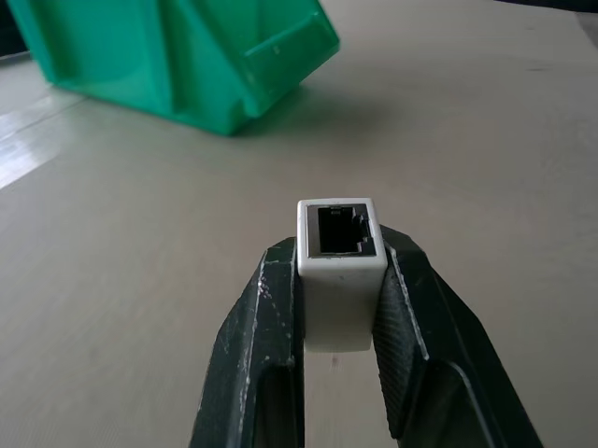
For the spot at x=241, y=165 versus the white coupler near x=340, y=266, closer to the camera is the white coupler near x=340, y=266.
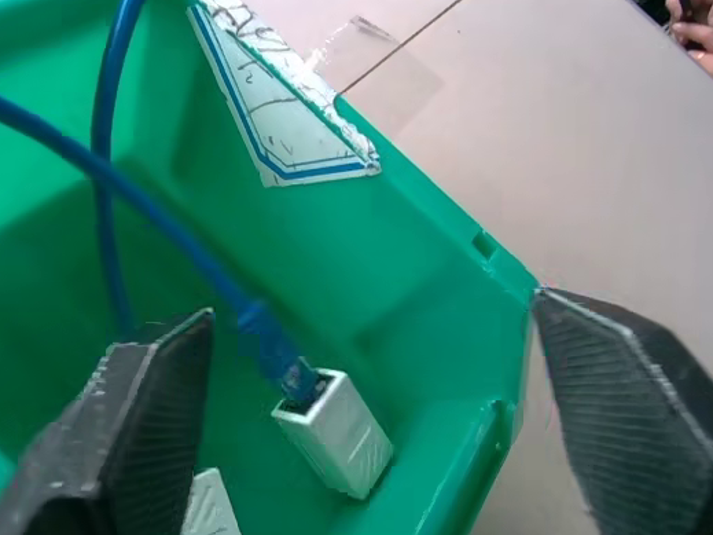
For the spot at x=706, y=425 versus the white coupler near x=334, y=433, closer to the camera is the spot at x=706, y=425.
